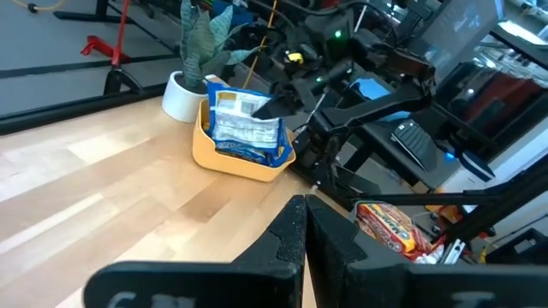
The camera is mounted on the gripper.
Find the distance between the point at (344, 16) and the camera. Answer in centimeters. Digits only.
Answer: 46
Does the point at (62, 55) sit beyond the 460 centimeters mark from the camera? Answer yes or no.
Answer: No.
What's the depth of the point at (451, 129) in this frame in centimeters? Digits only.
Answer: 341
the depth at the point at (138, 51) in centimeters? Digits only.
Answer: 255
